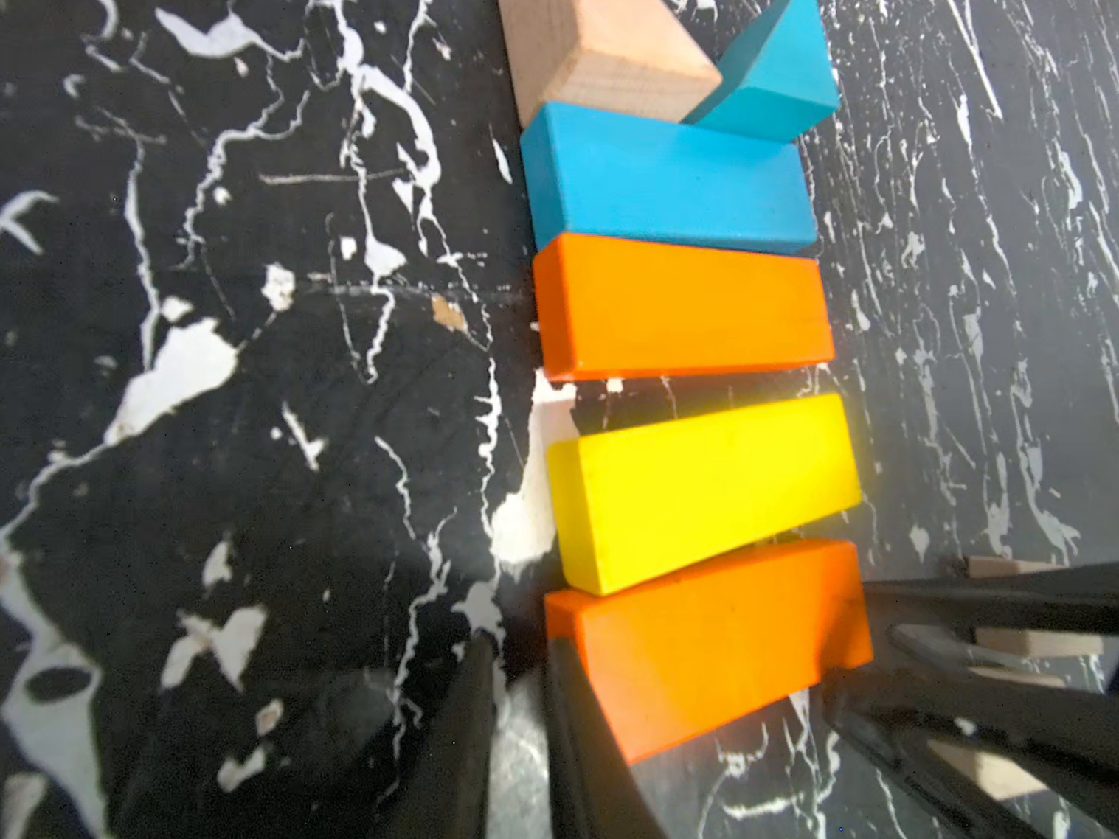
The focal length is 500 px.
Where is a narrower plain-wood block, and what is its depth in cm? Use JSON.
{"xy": [604, 51], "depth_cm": 10.1}
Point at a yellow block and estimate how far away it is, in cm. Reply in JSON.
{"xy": [667, 493], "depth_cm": 10.4}
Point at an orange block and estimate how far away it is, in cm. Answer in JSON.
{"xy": [726, 634], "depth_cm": 10.6}
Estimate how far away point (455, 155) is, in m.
0.115
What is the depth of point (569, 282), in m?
0.106
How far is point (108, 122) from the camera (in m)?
0.086
